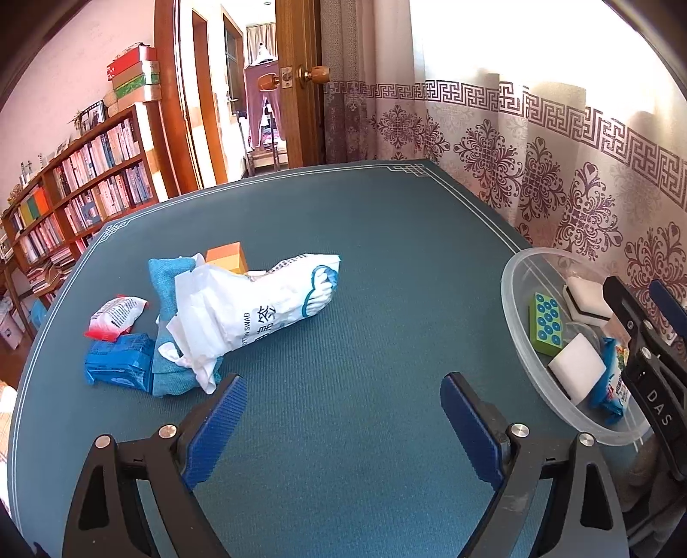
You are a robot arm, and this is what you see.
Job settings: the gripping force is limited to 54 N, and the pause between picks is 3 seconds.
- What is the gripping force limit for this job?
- The gripping force limit for this job is 54 N.
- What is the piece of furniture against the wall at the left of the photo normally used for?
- It is a bookcase, which is normally used for storing and displaying books.
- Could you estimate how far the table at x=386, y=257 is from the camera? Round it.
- ~28 cm
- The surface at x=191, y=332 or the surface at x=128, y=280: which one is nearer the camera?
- the surface at x=191, y=332
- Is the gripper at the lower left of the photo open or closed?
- The gripper at the lower left is open.
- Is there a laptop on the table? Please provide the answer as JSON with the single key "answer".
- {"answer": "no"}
